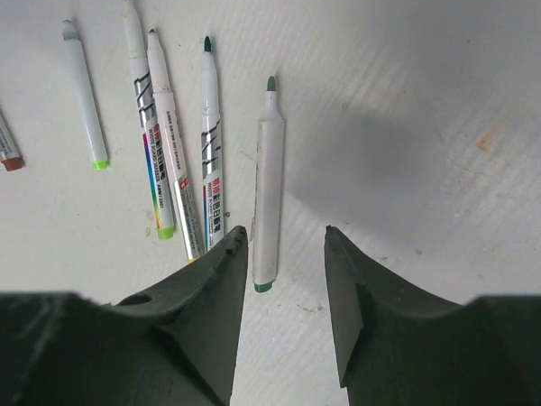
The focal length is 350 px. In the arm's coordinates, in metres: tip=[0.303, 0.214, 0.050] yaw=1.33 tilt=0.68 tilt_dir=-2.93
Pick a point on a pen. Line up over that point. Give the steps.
Pen: pixel (132, 31)
Going straight down, the gripper lands at: (307, 210)
Error right in the image ≈ -0.090 m
Error up in the image ≈ 0.087 m
Image right, in the arm's axes = (cos(yaw), sin(yaw)) = (cos(1.33), sin(1.33)) = (0.238, 0.971)
Image up, in the arm's axes = (-sin(yaw), cos(yaw)) = (-0.971, 0.238)
Move = error right * image right + error up * image up = -0.090 * (0.238, 0.971) + 0.087 * (-0.971, 0.238) = (-0.106, -0.067) m
New position = tip + move = (0.303, 0.214) + (-0.106, -0.067) = (0.197, 0.147) m
Length of the move = sqrt((-0.106)^2 + (-0.067)^2) = 0.125 m
Already lined up (within 0.02 m)? 0.125 >= 0.02, so no
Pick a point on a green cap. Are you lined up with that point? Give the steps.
Green cap: pixel (99, 164)
Going straight down, the gripper lands at: (307, 210)
Error right in the image ≈ -0.127 m
Error up in the image ≈ 0.016 m
Image right, in the arm's axes = (cos(yaw), sin(yaw)) = (cos(1.33), sin(1.33)) = (0.238, 0.971)
Image up, in the arm's axes = (-sin(yaw), cos(yaw)) = (-0.971, 0.238)
Move = error right * image right + error up * image up = -0.127 * (0.238, 0.971) + 0.016 * (-0.971, 0.238) = (-0.046, -0.120) m
New position = tip + move = (0.303, 0.214) + (-0.046, -0.120) = (0.257, 0.094) m
Length of the move = sqrt((-0.046)^2 + (-0.120)^2) = 0.129 m
Lined up (within 0.02 m)? 0.129 >= 0.02, so no
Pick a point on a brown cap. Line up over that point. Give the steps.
Brown cap: pixel (13, 164)
Going straight down, the gripper lands at: (307, 210)
Error right in the image ≈ -0.204 m
Error up in the image ≈ 0.012 m
Image right, in the arm's axes = (cos(yaw), sin(yaw)) = (cos(1.33), sin(1.33)) = (0.238, 0.971)
Image up, in the arm's axes = (-sin(yaw), cos(yaw)) = (-0.971, 0.238)
Move = error right * image right + error up * image up = -0.204 * (0.238, 0.971) + 0.012 * (-0.971, 0.238) = (-0.060, -0.195) m
New position = tip + move = (0.303, 0.214) + (-0.060, -0.195) = (0.243, 0.019) m
Length of the move = sqrt((-0.060)^2 + (-0.195)^2) = 0.204 m
Already lined up (within 0.02 m)? 0.204 >= 0.02, so no
